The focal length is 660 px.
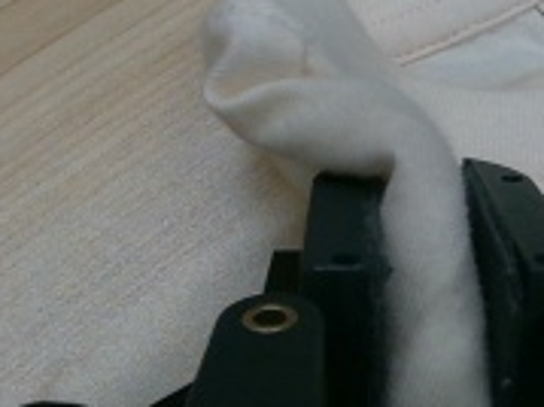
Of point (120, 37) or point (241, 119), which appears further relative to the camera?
point (120, 37)

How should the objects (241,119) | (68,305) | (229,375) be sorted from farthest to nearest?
(68,305) → (241,119) → (229,375)

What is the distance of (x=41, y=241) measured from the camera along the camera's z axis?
12.3 cm

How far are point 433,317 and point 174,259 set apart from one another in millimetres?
52

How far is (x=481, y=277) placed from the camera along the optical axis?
0.084 metres

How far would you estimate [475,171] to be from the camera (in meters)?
0.093

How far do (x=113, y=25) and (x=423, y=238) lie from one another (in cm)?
8.4

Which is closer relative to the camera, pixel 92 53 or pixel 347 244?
pixel 347 244

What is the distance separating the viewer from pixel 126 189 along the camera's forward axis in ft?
0.408

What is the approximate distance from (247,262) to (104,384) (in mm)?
30

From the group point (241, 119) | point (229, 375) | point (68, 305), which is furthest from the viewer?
point (68, 305)

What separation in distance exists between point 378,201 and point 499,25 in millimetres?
60

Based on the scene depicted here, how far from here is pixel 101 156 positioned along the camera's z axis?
0.127 meters

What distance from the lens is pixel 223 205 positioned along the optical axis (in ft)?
0.396

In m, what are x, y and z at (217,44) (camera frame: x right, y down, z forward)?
(-0.008, -0.024, 0.101)

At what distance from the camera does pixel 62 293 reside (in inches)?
4.67

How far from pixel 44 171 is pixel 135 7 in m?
0.039

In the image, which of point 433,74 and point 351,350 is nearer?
point 351,350

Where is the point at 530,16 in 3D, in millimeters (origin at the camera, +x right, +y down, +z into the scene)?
(52, -38, 127)

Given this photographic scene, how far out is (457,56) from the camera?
0.126 metres

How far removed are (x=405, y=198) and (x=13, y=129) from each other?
0.264 ft

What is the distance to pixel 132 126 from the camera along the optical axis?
0.129 m

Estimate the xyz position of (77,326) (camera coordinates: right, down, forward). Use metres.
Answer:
(-0.032, 0.021, 0.116)
